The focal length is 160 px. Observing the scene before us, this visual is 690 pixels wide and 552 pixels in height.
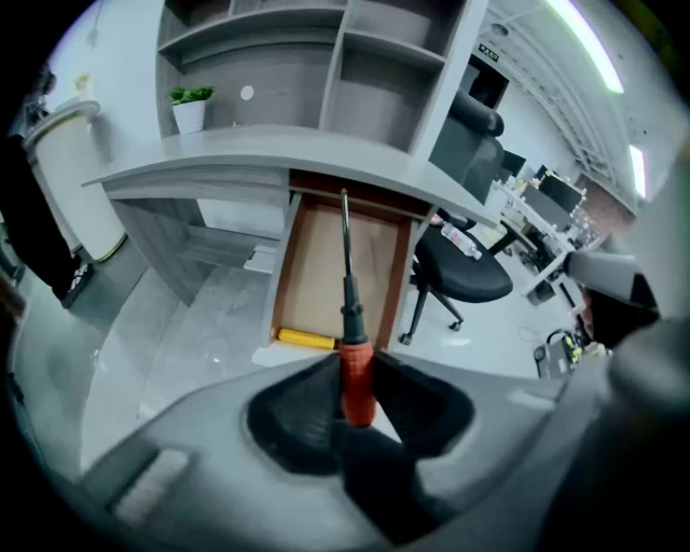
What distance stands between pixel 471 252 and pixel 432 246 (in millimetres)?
227

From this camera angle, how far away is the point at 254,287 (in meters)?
0.80

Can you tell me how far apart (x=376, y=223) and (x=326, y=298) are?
164 millimetres

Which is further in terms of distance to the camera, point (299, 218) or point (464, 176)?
point (464, 176)

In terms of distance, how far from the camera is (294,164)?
0.15m

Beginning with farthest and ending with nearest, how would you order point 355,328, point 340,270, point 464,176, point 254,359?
point 464,176, point 340,270, point 254,359, point 355,328

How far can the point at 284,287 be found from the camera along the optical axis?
9.60 inches

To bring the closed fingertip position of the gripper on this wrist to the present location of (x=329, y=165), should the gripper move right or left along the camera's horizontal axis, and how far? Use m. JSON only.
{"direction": "left", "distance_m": 0.031}

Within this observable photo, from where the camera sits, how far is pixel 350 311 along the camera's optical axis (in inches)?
4.38

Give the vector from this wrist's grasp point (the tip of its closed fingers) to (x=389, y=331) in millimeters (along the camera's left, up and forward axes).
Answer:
(-53, -41, 138)

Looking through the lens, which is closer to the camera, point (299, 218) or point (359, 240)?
point (299, 218)

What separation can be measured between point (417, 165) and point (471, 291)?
0.48 meters

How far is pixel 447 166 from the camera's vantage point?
62.8cm

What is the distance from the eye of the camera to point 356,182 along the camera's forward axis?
0.21 m

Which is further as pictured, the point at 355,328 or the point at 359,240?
the point at 359,240

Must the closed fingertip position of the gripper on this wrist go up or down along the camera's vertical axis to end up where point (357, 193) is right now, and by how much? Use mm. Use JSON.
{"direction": "up", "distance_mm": 162}

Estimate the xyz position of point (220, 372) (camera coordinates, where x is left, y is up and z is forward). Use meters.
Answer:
(0.566, -0.432, 0.522)

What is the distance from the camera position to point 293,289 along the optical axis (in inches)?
10.53

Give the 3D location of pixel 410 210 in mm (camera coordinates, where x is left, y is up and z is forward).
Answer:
(-85, 91, 221)

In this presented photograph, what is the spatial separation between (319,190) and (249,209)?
1.983ft

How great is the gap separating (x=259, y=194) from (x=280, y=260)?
108mm

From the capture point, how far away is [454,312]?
0.83 m

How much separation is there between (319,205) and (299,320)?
8.23 inches

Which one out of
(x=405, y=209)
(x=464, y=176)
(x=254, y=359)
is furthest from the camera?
(x=464, y=176)

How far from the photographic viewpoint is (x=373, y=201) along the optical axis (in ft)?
0.70

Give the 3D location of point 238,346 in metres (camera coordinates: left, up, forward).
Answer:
(0.507, -0.333, 0.607)

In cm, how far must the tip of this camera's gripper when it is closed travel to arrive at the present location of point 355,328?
1.5
